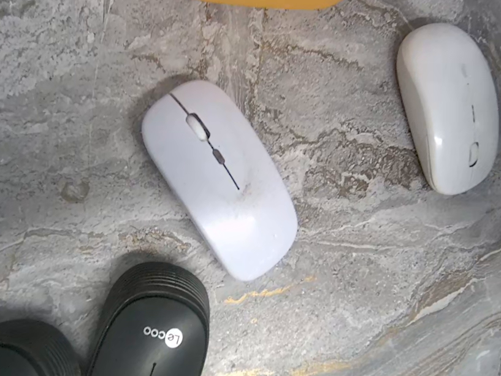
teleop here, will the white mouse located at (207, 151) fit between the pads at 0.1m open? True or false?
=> True.
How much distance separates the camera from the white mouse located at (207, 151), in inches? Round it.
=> 9in.
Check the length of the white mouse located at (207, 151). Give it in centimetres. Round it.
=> 11cm.
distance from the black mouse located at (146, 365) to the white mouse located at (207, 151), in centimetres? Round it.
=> 11cm.
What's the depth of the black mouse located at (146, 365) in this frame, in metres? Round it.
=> 0.20m.
